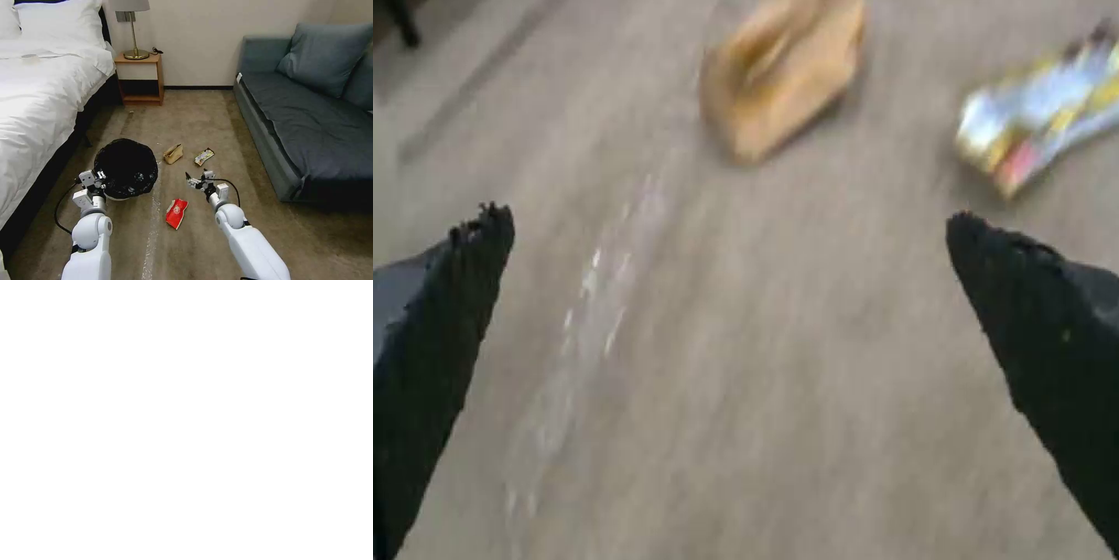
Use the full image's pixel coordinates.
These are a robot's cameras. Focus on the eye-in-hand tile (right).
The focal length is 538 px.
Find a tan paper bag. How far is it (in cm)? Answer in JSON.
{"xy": [782, 68], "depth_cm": 49.3}
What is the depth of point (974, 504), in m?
0.283
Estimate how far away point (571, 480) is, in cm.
34.9
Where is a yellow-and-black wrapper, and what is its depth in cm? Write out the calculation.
Location: (1058, 107)
Edges: (1034, 64), (1084, 140)
Span in pixels = √((1084 − 1034)² + (140 − 64)²) = 91 px
True span ≈ 6.9 cm
Distance from the camera = focal length × true span ÷ span in pixels = 538 × 6.9 ÷ 91 = 40.8 cm
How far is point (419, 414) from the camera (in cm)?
8.5
